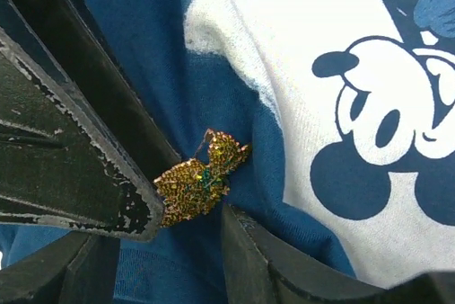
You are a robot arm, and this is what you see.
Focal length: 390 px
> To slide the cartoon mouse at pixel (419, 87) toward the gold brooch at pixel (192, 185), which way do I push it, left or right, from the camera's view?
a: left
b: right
a
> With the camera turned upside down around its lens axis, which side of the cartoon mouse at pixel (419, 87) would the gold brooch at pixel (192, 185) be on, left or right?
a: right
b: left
a
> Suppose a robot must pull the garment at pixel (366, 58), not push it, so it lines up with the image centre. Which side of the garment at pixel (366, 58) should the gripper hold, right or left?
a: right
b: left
b
